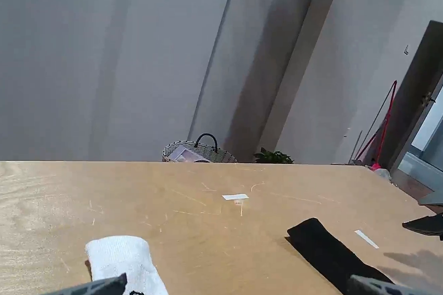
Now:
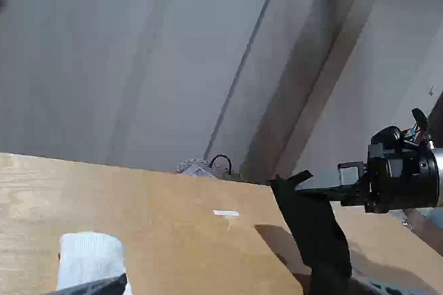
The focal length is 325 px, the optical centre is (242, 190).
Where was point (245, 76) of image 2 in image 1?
[221, 51]
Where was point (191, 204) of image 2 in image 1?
[200, 192]
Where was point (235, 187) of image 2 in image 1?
[237, 169]
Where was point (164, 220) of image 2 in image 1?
[178, 212]
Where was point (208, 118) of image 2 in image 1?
[188, 98]
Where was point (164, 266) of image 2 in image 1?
[190, 259]
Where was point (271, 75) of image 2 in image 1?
[247, 47]
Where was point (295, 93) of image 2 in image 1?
[272, 64]
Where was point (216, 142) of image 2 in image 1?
[198, 121]
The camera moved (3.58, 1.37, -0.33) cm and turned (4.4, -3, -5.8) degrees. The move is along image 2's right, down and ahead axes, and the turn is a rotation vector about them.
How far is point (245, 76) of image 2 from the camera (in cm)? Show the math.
Match in image 1: (221, 51)
Lens distortion: small
Without the rotation = (221, 51) rotated by (-4.4, 3, 5.8) degrees = (251, 79)
Parallax in x = 251 − 245 = 6 px, too small to triangulate
Depth by eye ≈ 203.5 cm
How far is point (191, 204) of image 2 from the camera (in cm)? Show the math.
Match in image 1: (200, 192)
Lens distortion: small
Without the rotation = (200, 192) rotated by (-4.4, 3, 5.8) degrees = (216, 214)
Parallax in x = 216 − 191 = 25 px
Pixels from centre = 216 − 242 = -26 px
Depth = (focal length × move right − pixels from centre × move ahead) ÷ parallax = (325 × 3.58 − (-26) × (-0.33)) ÷ 25 = (1163.5 − 8.58) ÷ 25 = 1154.92 ÷ 25 = 46.2 cm
